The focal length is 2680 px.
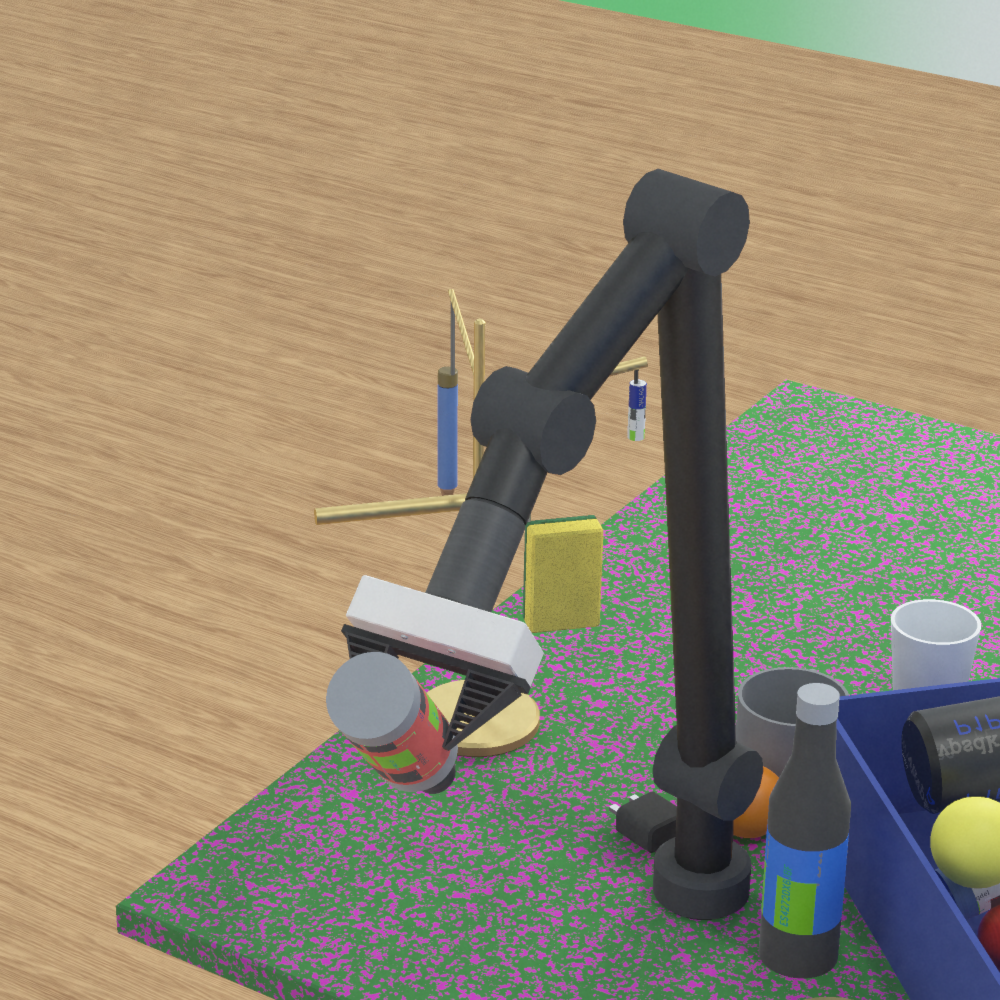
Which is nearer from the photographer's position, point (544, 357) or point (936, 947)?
point (544, 357)

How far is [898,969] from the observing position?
78.88 inches

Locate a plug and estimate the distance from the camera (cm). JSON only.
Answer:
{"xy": [646, 820], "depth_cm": 214.2}

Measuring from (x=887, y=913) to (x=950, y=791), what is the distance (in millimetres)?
105

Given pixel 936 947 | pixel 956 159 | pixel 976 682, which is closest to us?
pixel 936 947

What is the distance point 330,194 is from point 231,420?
3.772ft

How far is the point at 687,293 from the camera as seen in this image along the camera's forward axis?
1.795 m

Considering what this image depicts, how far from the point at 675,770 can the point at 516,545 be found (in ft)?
1.094

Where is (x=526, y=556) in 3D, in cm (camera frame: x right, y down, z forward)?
(2.0, 4.3, 204.5)

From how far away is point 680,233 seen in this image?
5.772 feet

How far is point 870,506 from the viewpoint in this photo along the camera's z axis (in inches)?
105.54

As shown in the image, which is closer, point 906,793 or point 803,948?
point 803,948

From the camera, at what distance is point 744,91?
6.566 meters

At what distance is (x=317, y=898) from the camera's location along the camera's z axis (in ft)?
6.847

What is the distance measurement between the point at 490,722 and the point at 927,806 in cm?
41.2

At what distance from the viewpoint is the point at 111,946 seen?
350.8 centimetres

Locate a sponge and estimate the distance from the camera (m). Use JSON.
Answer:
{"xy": [562, 573], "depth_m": 2.039}

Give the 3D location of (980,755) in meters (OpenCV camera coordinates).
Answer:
(0.364, 0.194, 2.034)

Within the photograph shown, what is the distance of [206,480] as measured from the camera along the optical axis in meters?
4.690
